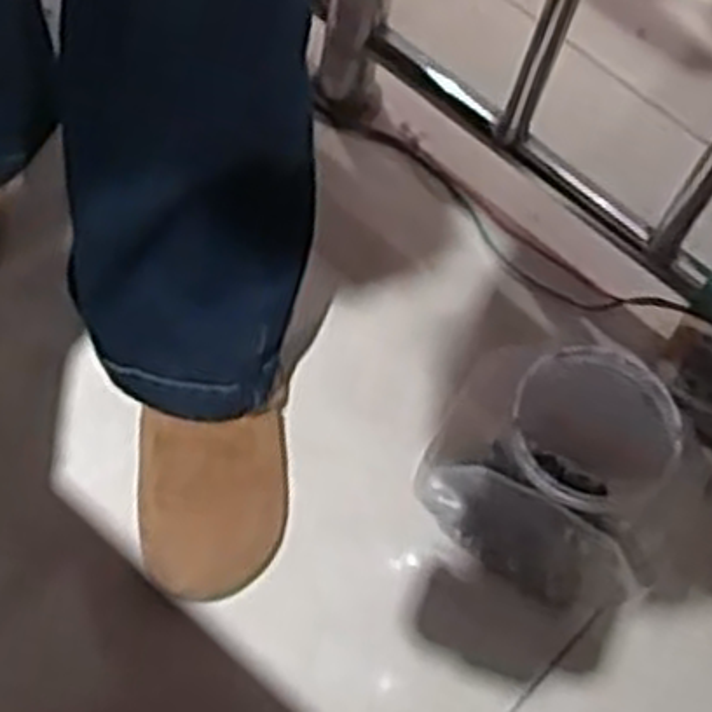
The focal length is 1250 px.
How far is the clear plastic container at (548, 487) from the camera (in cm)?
82.5
